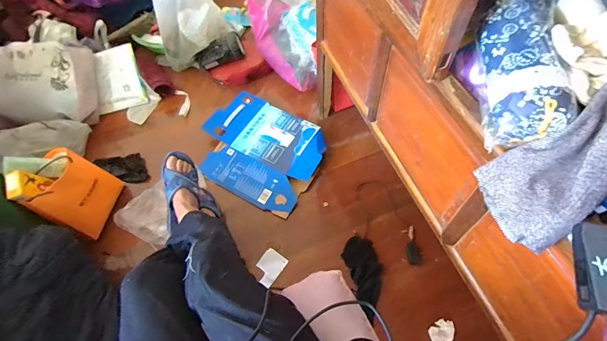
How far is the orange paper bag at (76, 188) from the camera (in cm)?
94.5
